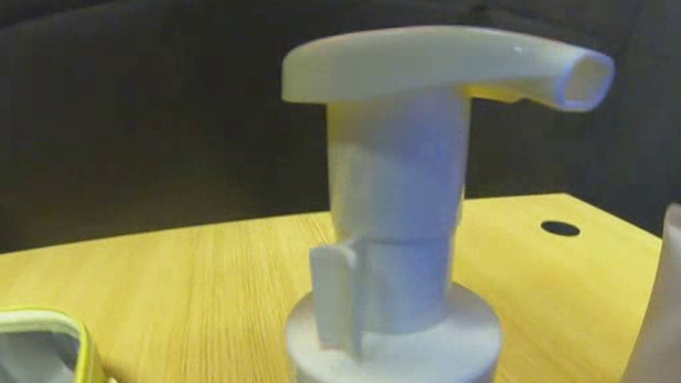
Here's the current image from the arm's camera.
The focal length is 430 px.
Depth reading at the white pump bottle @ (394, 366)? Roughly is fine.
As far as I can tell, the white pump bottle @ (394, 366) is 72 mm from the camera.
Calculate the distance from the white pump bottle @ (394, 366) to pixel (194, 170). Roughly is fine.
The vector from the white pump bottle @ (394, 366) to pixel (194, 170) has a length of 502 mm.
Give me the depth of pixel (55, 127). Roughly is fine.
Pixel (55, 127) lies at roughly 444 mm from the camera.
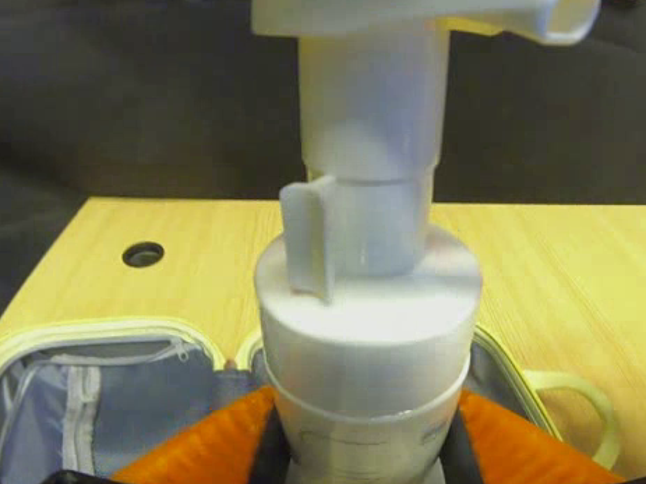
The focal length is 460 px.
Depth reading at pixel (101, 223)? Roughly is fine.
As far as I can tell, pixel (101, 223) is 658 mm from the camera.
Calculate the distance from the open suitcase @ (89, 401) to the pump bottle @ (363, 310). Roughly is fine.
The vector from the open suitcase @ (89, 401) to the pump bottle @ (363, 310) has a length of 373 mm.
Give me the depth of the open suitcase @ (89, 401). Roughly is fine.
The open suitcase @ (89, 401) lies at roughly 342 mm from the camera.
